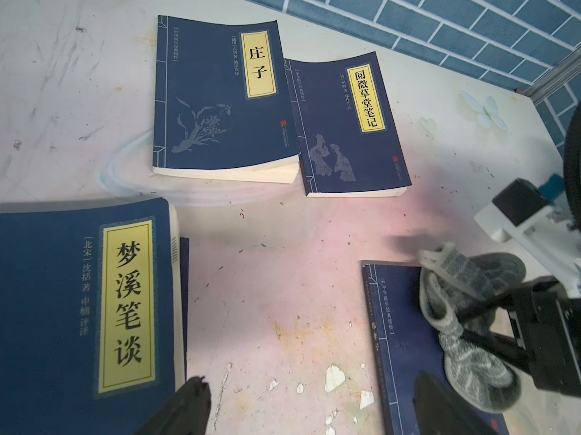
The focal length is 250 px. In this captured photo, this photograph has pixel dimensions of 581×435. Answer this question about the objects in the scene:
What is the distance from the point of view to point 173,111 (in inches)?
10.00

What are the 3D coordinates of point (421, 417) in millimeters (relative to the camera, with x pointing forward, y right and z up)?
(78, 44, -63)

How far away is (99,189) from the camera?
21.9 cm

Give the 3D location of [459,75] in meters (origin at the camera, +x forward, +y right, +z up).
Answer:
(0.487, 0.331, 0.258)

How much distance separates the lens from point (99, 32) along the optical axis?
0.915 feet

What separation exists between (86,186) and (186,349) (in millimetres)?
144

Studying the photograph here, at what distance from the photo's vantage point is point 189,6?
33.0cm

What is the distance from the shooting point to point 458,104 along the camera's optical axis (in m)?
0.446

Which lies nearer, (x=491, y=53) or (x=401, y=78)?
(x=401, y=78)

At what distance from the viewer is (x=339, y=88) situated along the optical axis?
1.097 feet

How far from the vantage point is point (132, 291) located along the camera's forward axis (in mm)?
160

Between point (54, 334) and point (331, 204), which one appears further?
point (331, 204)

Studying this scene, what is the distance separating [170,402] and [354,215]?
23.9cm

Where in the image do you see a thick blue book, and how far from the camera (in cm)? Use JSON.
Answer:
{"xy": [54, 305], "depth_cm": 15.4}

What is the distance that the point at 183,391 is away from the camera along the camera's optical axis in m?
0.082

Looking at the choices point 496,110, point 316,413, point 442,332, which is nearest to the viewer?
point 316,413

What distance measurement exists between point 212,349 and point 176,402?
127 millimetres

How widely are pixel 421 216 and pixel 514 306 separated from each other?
14.5 centimetres
